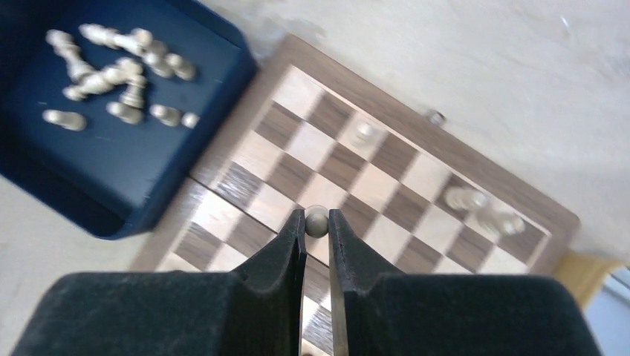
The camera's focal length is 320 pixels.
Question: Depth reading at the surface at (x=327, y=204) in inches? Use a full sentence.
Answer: The range from the camera to the surface at (x=327, y=204) is 10.2 inches.

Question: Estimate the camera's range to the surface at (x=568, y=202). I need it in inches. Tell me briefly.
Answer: The surface at (x=568, y=202) sits 11.2 inches from the camera.

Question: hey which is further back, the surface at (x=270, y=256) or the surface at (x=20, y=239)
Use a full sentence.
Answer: Comparing how far the surface at (x=270, y=256) and the surface at (x=20, y=239) are from the camera, the farther is the surface at (x=20, y=239).

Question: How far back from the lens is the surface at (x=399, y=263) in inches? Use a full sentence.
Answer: Along the camera's viewing axis, the surface at (x=399, y=263) is 10.2 inches out.

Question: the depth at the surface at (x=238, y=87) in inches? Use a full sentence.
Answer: Looking through the camera, the surface at (x=238, y=87) is about 9.9 inches away.

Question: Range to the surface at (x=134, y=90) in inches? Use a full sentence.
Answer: Relative to the camera, the surface at (x=134, y=90) sits at a depth of 10.8 inches.

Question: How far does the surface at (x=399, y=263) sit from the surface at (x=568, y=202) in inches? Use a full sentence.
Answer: The estimated distance from the surface at (x=399, y=263) to the surface at (x=568, y=202) is 6.6 inches.

